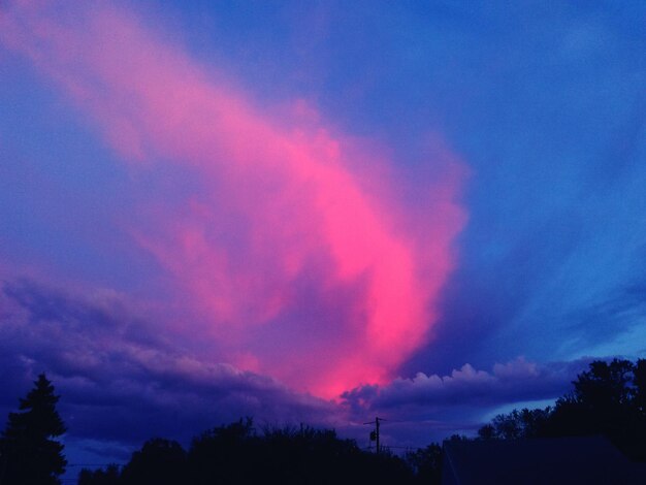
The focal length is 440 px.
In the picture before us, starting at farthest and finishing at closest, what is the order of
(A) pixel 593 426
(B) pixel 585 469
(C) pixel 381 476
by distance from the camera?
1. (A) pixel 593 426
2. (C) pixel 381 476
3. (B) pixel 585 469

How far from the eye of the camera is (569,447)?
33.4 meters

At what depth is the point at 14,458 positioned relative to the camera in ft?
174

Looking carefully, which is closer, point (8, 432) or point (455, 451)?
point (455, 451)

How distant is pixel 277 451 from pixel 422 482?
2310 centimetres

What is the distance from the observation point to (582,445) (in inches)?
1316

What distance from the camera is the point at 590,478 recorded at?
29.8 meters

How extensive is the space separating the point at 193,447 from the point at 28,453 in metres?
28.4

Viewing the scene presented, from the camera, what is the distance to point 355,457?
38.0 m

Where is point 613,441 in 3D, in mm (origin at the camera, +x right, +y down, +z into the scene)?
(34284, 23444, 52156)

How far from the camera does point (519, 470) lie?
100 ft

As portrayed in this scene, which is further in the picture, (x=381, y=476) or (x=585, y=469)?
(x=381, y=476)

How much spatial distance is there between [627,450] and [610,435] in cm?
254

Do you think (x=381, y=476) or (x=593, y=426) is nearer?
(x=381, y=476)

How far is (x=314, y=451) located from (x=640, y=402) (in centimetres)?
5043

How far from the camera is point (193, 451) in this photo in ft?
133

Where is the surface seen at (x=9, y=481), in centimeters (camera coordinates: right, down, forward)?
(-3612, 2755, 5097)

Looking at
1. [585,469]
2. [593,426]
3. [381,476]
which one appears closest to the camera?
[585,469]

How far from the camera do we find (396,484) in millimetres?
39500

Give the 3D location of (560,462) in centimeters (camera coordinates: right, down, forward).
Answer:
(1690, 1565, 3139)

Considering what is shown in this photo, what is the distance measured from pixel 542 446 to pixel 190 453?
3023cm

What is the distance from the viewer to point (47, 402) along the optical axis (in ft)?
199

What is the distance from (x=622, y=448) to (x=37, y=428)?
72.4 m
